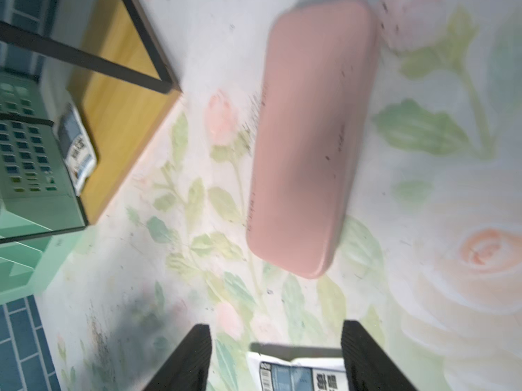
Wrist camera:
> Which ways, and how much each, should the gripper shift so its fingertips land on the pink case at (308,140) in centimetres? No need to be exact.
Right by 2 cm, up by 5 cm, forward by 9 cm.
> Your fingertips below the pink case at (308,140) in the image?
Yes.
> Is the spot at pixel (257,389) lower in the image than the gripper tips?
Yes.
